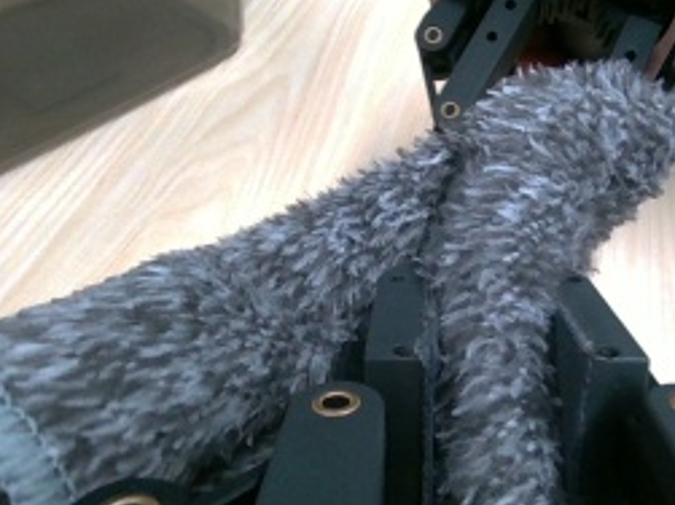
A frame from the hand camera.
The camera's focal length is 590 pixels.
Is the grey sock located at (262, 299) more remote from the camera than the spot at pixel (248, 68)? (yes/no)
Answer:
no
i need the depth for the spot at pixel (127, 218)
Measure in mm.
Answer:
282 mm
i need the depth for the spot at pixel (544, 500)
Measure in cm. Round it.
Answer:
7 cm
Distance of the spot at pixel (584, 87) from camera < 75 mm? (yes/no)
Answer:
no
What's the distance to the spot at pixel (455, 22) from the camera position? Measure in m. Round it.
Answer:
0.17 m
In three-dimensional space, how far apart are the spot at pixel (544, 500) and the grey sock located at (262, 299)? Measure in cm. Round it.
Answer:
5 cm
